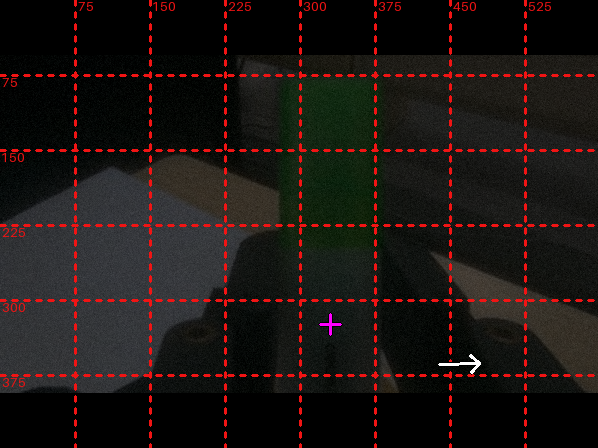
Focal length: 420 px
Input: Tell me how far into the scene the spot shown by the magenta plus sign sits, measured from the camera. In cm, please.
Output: I'd estimate 7.9 cm.
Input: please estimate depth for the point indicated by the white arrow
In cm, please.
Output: 6.1 cm or so.
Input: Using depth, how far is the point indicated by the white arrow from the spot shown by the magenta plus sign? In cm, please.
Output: The distance is about 2.7 cm.
